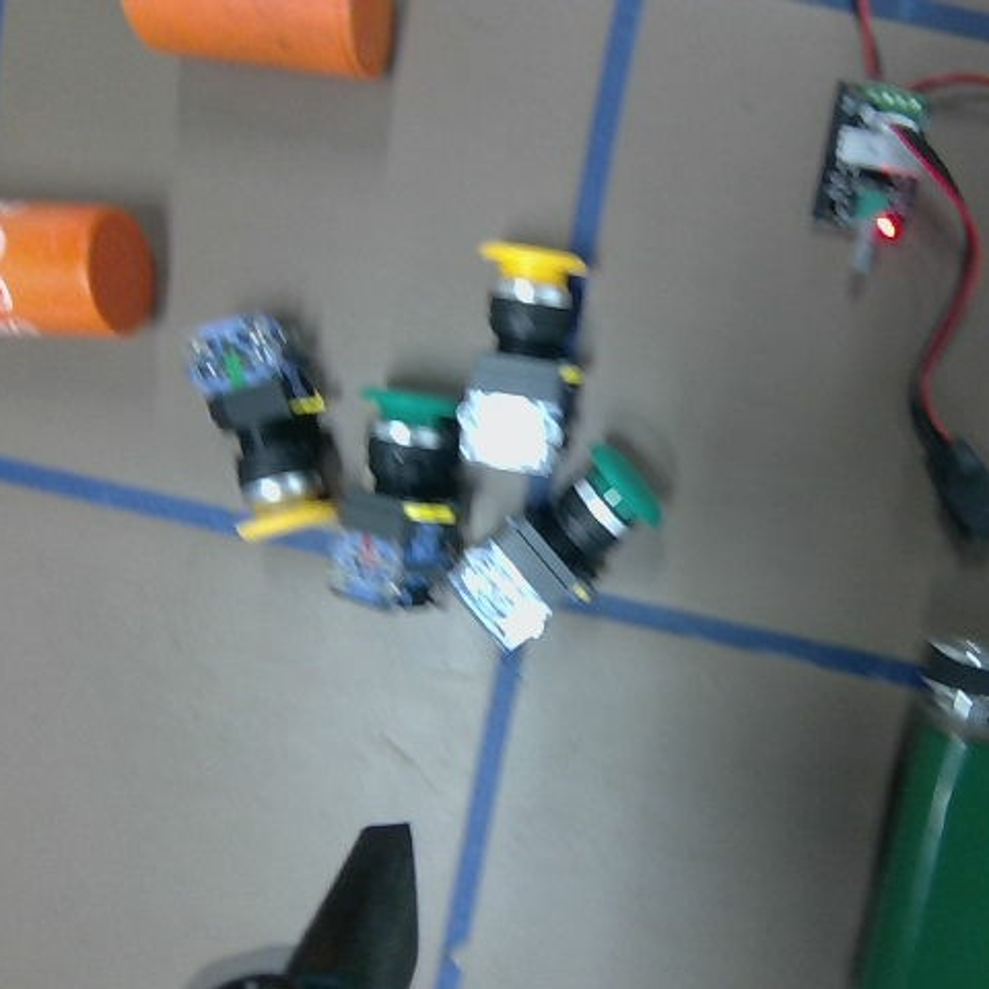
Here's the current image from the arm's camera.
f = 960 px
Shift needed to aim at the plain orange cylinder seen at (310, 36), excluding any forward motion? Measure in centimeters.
Move 12.1 cm left and 19.5 cm up to align with the plain orange cylinder seen at (310, 36).
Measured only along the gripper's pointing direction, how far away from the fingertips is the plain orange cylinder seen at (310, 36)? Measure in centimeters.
Looks like 18.7 cm.
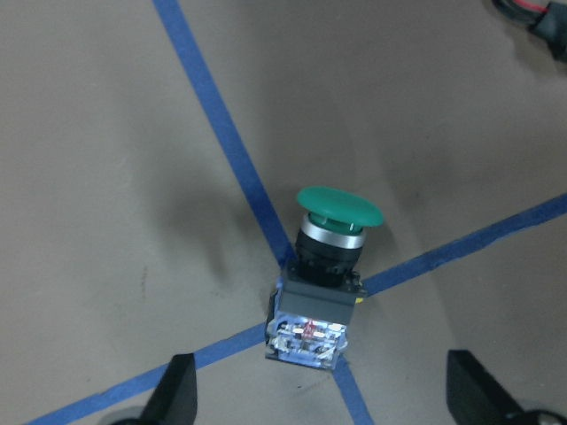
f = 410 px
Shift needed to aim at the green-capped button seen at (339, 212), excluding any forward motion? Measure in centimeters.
Move 1.0 cm right and 5.7 cm up to align with the green-capped button seen at (339, 212).
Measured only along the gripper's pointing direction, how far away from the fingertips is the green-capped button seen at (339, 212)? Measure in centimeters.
Looks like 1.5 cm.
